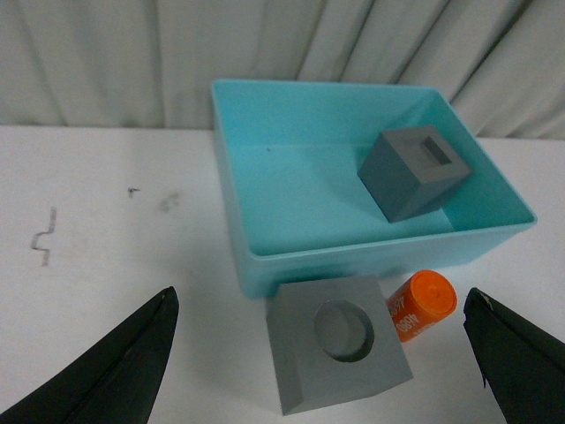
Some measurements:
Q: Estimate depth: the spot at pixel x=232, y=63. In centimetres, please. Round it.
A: That's 41 cm.
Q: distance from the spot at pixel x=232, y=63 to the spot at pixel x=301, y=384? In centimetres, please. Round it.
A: It comes to 35 cm.
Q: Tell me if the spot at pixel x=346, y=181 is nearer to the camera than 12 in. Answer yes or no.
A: no
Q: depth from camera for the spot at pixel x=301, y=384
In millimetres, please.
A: About 252 mm from the camera.
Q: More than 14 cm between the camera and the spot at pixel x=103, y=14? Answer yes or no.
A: yes
